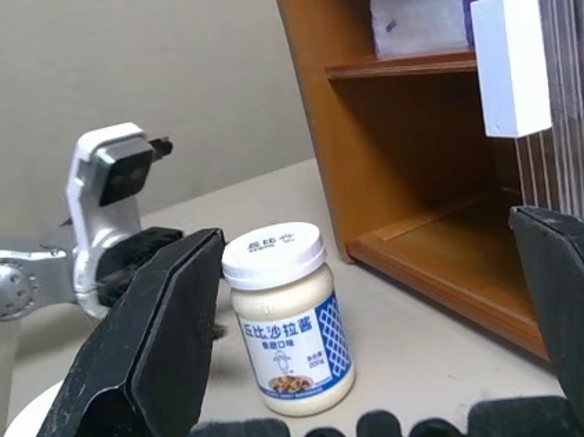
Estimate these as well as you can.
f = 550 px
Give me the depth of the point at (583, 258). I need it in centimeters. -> 8.2 centimeters
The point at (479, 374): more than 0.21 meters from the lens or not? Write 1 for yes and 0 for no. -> 1
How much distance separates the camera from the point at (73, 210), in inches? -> 13.7 inches
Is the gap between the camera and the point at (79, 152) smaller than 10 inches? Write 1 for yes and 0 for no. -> 0
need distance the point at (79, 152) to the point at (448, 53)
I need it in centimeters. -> 22.3 centimeters
